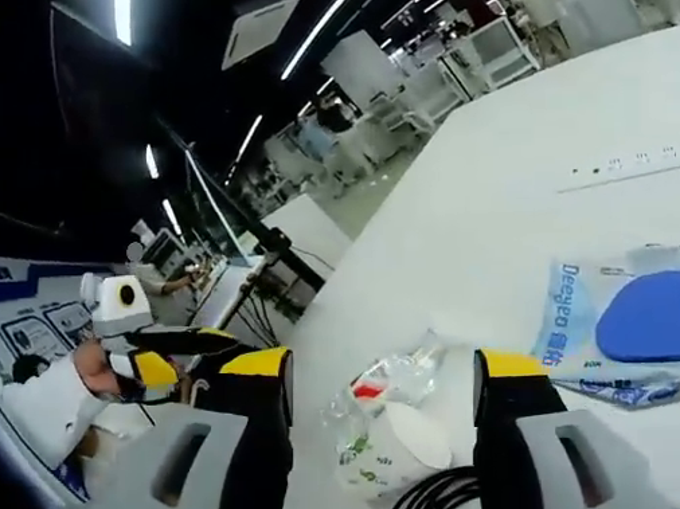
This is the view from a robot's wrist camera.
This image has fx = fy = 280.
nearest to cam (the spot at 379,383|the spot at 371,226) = spot at 379,383
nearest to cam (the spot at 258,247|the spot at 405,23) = spot at 258,247
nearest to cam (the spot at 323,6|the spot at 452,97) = spot at 452,97
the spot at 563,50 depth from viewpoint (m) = 1.29
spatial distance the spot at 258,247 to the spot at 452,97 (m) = 2.75
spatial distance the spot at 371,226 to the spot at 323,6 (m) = 4.28
